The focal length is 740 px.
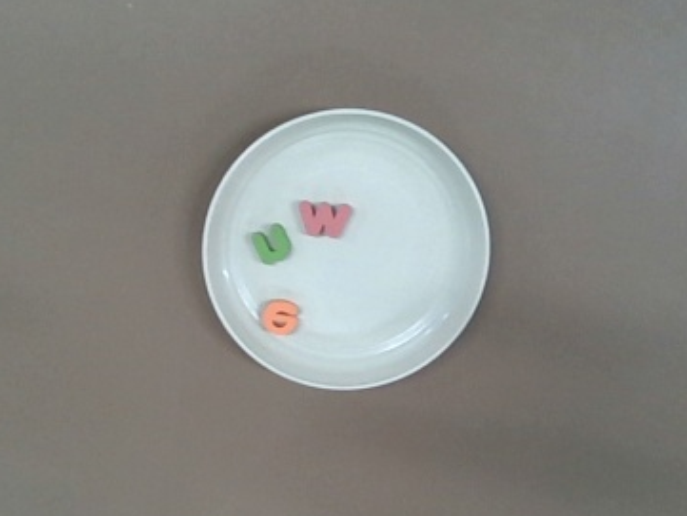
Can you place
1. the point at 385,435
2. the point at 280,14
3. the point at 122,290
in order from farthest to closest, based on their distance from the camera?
the point at 385,435 → the point at 122,290 → the point at 280,14

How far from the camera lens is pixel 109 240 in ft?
1.73

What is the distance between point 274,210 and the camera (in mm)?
523

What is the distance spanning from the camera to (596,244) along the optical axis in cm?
54.2

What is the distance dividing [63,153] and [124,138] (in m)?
0.04

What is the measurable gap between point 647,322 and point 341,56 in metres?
0.30

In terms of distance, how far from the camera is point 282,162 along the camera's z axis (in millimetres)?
515

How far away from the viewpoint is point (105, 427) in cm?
56.2

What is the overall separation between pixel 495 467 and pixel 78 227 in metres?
0.37

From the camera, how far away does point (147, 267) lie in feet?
1.75

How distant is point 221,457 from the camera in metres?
0.57

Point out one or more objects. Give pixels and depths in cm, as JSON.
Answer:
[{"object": "beige plate", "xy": [421, 176], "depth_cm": 51.8}]

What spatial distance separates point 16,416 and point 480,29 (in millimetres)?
445

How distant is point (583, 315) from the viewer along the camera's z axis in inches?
21.80

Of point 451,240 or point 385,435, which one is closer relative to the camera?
point 451,240

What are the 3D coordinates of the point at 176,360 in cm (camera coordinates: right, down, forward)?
(-12.8, 7.9, 55.1)

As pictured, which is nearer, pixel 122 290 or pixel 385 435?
pixel 122 290

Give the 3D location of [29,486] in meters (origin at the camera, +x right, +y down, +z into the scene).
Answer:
(-0.257, 0.186, 0.572)
